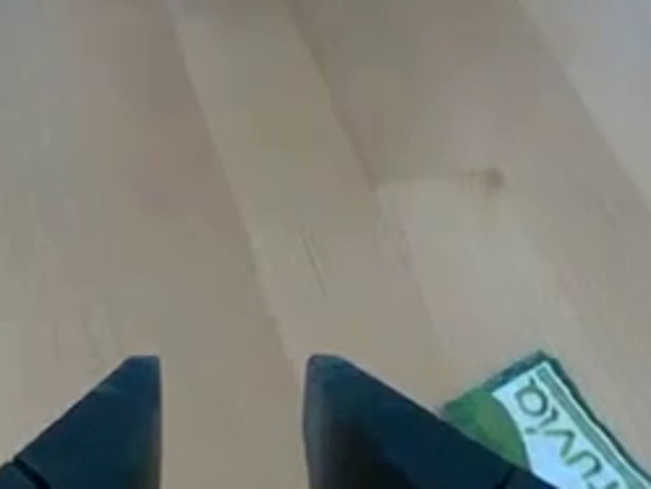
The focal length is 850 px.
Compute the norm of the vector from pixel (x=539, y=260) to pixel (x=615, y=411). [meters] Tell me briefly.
The 3D distance between pixel (x=539, y=260) and pixel (x=615, y=411) comes to 0.052 m.

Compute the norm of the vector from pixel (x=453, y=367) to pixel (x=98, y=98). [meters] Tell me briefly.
The 3D distance between pixel (x=453, y=367) and pixel (x=98, y=98) comes to 0.142 m.

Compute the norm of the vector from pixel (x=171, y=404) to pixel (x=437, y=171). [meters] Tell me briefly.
The 3D distance between pixel (x=171, y=404) and pixel (x=437, y=171) comes to 0.126 m.

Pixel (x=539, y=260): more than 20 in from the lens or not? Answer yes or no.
No.

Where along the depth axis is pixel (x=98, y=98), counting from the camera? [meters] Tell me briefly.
The camera sees pixel (x=98, y=98) at a depth of 0.277 m.

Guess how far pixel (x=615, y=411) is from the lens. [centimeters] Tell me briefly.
The range from the camera to pixel (x=615, y=411) is 26.9 cm.

